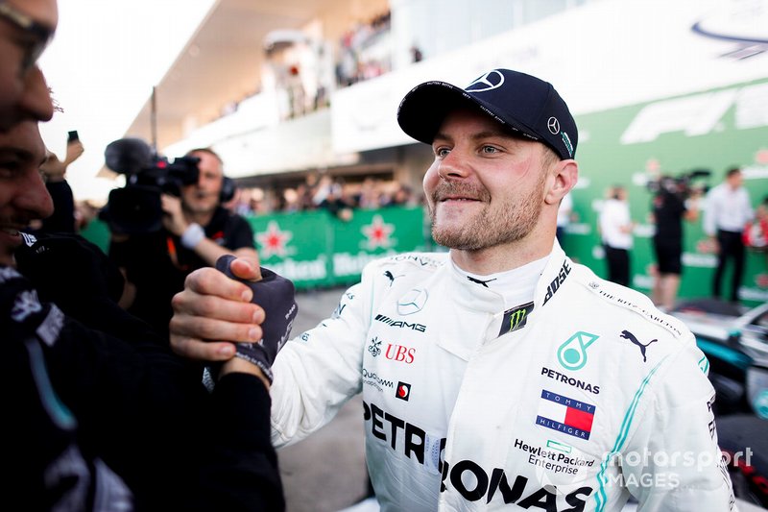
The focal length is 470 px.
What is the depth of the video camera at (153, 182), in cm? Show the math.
Opposite edges: (105, 161), (199, 161)
True size ≈ 28.1 cm
Size in the image = 199 − 105 = 94 px
Distance = focal length × true size / size in the image = 470 × 28.1 / 94 = 140.5 cm
